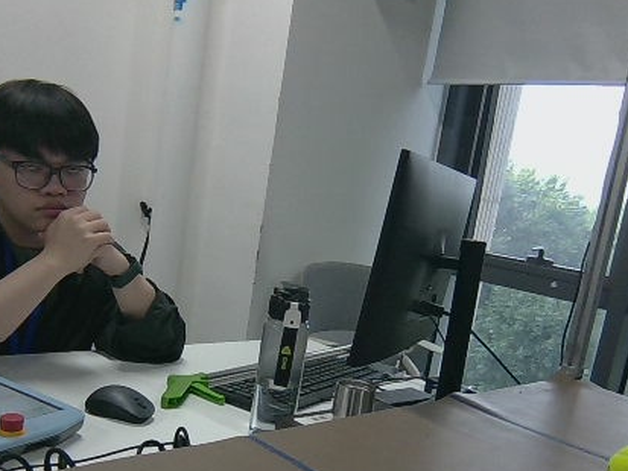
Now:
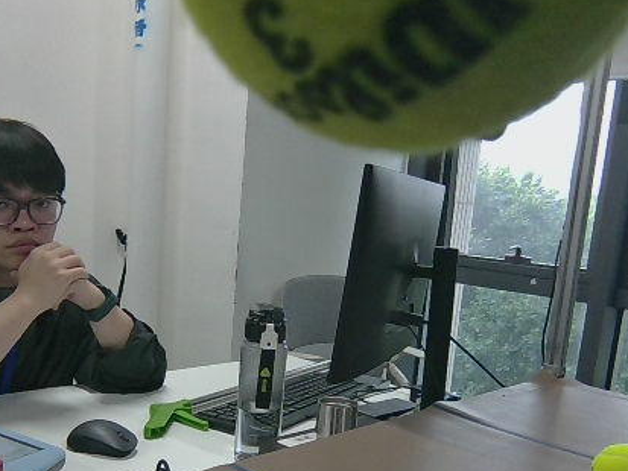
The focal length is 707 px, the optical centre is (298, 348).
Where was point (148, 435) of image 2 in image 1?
[164, 404]
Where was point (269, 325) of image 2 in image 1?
[294, 304]
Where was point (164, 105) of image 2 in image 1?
[198, 81]
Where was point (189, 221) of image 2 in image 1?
[214, 198]
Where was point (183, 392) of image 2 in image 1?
[200, 366]
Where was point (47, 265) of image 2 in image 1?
[75, 228]
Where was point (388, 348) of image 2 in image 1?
[409, 336]
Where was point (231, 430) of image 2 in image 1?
[247, 406]
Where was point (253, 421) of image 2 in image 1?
[270, 399]
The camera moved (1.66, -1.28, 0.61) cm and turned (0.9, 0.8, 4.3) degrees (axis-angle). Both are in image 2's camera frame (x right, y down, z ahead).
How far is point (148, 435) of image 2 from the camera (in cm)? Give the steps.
Same point in image 1: (164, 404)
Lens distortion: small
With the camera's turn undone = (164, 404) rotated by (-0.9, -0.8, -4.3) degrees = (159, 426)
Parallax in x = 159 − 148 = 11 px
Pixels from centre = 159 − 298 = -139 px
Depth = (focal length × move right − pixels from centre × move ahead) / parallax = (707 × 1.66 − (-139) × 0.61) / 11 = (1173.62 − (-84.79)) / 11 = 1258.41 / 11 = 114.4 cm
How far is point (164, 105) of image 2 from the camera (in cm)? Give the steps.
Same point in image 1: (198, 81)
Lens distortion: small
With the camera's turn undone = (198, 81) rotated by (-0.9, -0.8, -4.3) degrees = (169, 102)
Parallax in x = 169 − 164 = 5 px, too small to triangulate
Estimated depth ≈ 253.2 cm
